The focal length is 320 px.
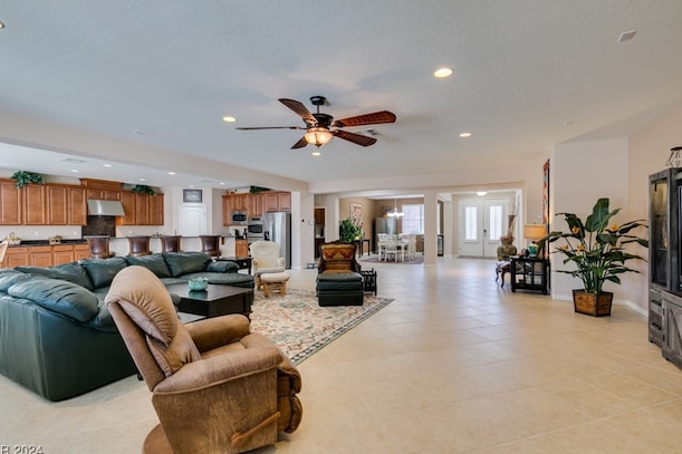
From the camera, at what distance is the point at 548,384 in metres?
2.51

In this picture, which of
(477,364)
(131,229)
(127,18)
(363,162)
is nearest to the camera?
(127,18)

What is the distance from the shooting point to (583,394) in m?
2.36

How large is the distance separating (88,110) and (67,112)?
0.86 ft

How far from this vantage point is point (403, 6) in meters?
1.83

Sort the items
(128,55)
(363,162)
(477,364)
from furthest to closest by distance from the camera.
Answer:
1. (363,162)
2. (477,364)
3. (128,55)

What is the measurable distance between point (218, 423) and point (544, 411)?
2075mm

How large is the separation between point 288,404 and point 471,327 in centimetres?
280

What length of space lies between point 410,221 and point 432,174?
6.38 meters

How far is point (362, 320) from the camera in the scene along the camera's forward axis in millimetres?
4194

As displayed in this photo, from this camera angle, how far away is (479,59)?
8.03 ft

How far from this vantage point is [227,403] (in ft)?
5.38

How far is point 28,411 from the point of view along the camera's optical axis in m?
2.16

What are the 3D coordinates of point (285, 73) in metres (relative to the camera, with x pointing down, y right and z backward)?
(-1.27, -0.46, -2.62)

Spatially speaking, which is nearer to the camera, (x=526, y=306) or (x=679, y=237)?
(x=679, y=237)

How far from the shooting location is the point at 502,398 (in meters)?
2.31

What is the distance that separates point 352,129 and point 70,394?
379 cm

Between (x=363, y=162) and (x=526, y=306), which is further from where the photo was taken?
(x=363, y=162)

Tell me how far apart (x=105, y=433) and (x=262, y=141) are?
3780 mm

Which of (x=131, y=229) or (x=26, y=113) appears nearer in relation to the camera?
(x=26, y=113)

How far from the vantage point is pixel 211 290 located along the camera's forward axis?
12.7 ft

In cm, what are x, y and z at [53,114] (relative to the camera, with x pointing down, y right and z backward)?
(-127, -325, -355)

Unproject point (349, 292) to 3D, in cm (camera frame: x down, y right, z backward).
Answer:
(101, 13, -489)
